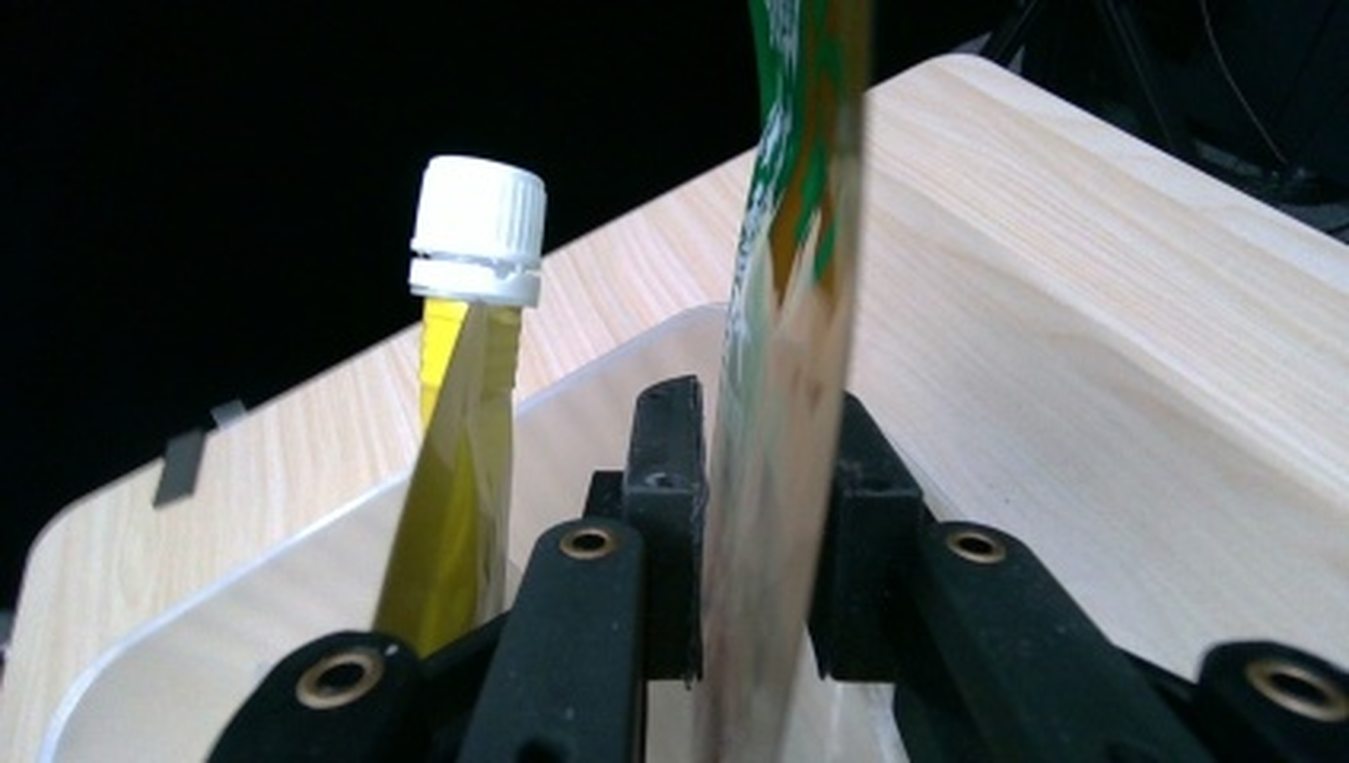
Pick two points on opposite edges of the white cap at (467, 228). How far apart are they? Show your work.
True size ≈ 1.8 cm
Edges: (417, 224), (540, 236)
Apparent size = sqrt((540 - 417)^2 + (236 - 224)^2) = 124 px
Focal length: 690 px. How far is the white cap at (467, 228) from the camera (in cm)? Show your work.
Distance = focal length * true size / apparent size = 690 * 1.8 / 124 = 10.0 cm
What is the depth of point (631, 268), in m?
0.380
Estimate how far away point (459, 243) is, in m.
0.102
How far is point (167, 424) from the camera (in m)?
0.836
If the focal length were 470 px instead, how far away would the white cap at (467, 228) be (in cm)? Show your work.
Distance = focal length * true size / apparent size = 470 * 1.8 / 124 = 6.8 cm
